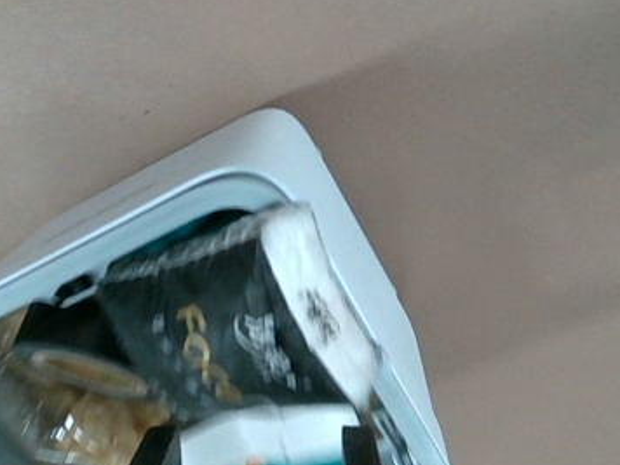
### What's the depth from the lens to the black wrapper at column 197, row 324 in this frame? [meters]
0.190m or so.

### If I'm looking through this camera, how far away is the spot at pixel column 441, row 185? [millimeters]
Estimated at 314mm.

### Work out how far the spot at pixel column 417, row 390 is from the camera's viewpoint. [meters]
I'd say 0.242m.

